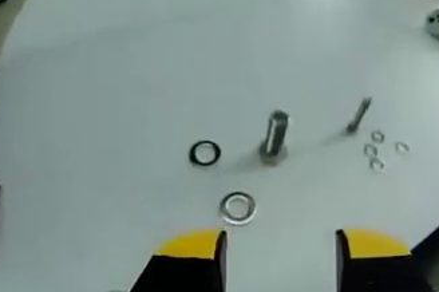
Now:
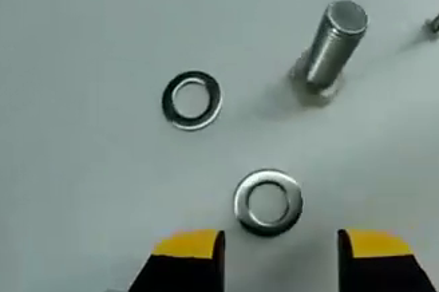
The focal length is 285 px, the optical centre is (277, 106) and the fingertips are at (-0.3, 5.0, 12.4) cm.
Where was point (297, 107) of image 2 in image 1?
[260, 165]
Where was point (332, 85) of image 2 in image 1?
[277, 154]
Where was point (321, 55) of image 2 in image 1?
[271, 137]
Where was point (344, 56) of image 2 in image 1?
[280, 139]
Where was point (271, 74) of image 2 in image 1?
[248, 146]
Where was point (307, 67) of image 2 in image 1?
[265, 143]
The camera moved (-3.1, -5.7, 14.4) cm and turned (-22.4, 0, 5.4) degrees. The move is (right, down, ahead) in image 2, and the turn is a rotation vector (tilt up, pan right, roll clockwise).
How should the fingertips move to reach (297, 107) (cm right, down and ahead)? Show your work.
Same point in image 1: (260, 165)
Lens distortion: small
Without the rotation = (260, 165) rotated by (22.4, 0, -5.4) degrees = (260, 54)
Disparity in y = 54 - 107 = -53 px
Pixels from centre = 54 - 106 = -52 px
Depth = (focal length * move down - pixels from centre * move ahead) / disparity = (285 * (-5.7) - (-52) * 14.4) / (-53) = (-1624.5 - (-748.8)) / (-53) = -875.7 / (-53) = 16.5 cm
Right of the camera = (x - centre x) * depth / focal length = (297 - 277) * 16.5 / 285 = 1.2 cm
Down from the camera = (y - centre y) * depth / focal length = (107 - 106) * 16.5 / 285 = 0.1 cm
Offset = (right, down, depth) - fingertips = (1.2, 0.1, 16.5) - (-0.3, 5.0, 12.4) = (1.5, -4.9, 4.1) cm
If I closed now, would that point be between the fingertips? no
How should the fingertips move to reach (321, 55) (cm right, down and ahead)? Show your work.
Same point in image 1: (271, 137)
Lens distortion: small
Without the rotation = (271, 137) rotated by (22.4, 0, -5.4) degrees = (268, 24)
Disparity in x = 268 - 321 = -53 px
Pixels from centre = 268 - 277 = -9 px
Depth = (focal length * move right - pixels from centre * move ahead) / disparity = (285 * (-3.1) - (-9) * 14.4) / (-53) = (-883.5 - (-129.6)) / (-53) = -753.9 / (-53) = 14.2 cm
Right of the camera = (x - centre x) * depth / focal length = (321 - 277) * 14.2 / 285 = 2.2 cm
Down from the camera = (y - centre y) * depth / focal length = (55 - 106) * 14.2 / 285 = -2.5 cm
Offset = (right, down, depth) - fingertips = (2.2, -2.5, 14.2) - (-0.3, 5.0, 12.4) = (2.5, -7.5, 1.8) cm
If I closed now, would that point be between the fingertips? no
